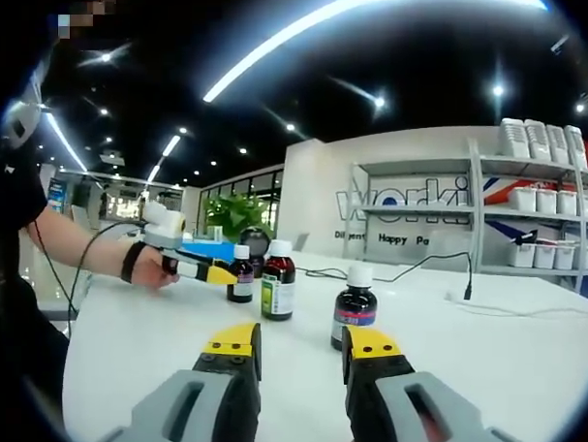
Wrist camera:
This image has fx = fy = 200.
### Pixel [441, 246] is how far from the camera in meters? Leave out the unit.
1.43

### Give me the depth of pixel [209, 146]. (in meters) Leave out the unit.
4.26

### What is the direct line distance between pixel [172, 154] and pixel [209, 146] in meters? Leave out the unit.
1.35

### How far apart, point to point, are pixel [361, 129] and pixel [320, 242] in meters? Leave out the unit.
1.99

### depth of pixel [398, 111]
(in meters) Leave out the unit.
2.32

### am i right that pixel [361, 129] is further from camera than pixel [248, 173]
No.

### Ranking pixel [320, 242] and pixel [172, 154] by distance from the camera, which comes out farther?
pixel [172, 154]

